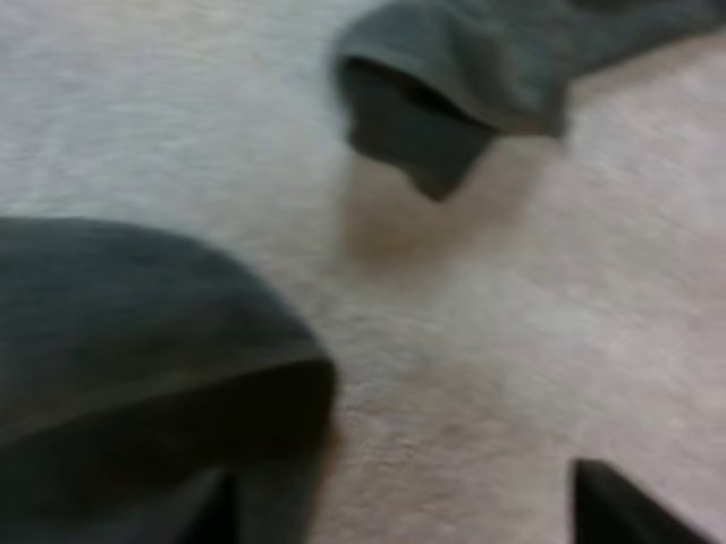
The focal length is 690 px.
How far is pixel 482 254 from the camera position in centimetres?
32.0

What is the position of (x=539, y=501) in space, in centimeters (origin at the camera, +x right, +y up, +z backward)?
(7.3, -9.5, -30.3)

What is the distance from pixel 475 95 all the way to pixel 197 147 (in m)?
0.125

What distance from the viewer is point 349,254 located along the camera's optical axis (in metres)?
0.301

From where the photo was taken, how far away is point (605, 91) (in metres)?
0.361

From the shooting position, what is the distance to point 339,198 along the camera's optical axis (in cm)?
30.5

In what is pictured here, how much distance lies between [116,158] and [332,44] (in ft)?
0.363

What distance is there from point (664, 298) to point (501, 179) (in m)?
0.101

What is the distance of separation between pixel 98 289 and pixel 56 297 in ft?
0.048

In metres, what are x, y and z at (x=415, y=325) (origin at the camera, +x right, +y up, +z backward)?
(0.019, -0.019, -0.303)

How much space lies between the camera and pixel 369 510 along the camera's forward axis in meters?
0.281

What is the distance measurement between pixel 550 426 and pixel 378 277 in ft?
0.338

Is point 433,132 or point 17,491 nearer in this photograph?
point 17,491

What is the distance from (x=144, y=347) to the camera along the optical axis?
0.862ft

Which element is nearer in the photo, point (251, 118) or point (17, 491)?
point (17, 491)

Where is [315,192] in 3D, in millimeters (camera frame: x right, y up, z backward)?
(-24, 40, -303)

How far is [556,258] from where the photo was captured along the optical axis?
331 mm

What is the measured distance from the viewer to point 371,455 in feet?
0.937

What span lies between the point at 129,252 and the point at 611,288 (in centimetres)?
22.2

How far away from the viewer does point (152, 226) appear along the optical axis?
0.917ft
